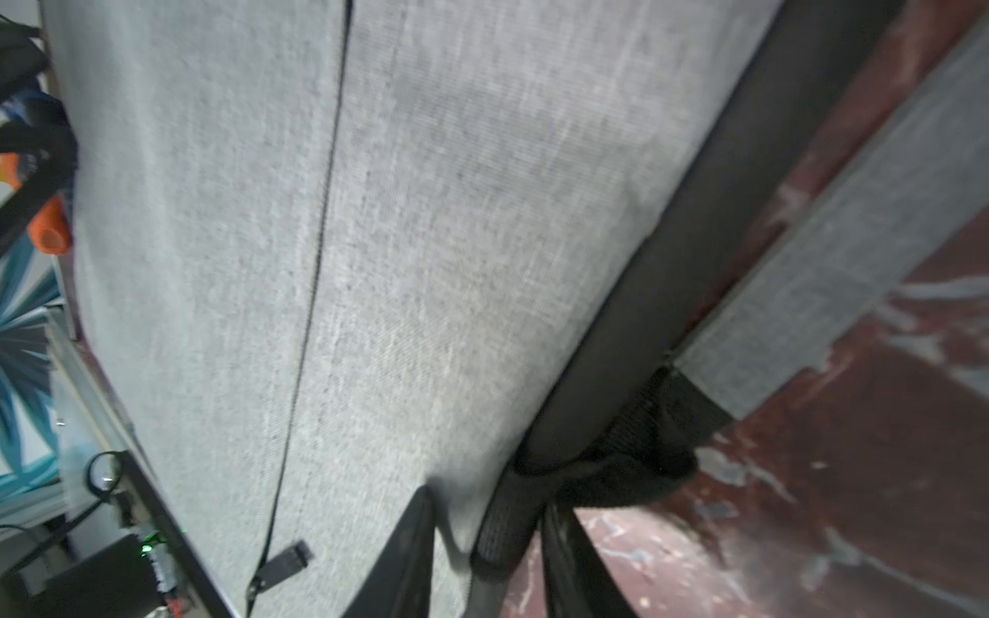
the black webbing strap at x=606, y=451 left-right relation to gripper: Right.
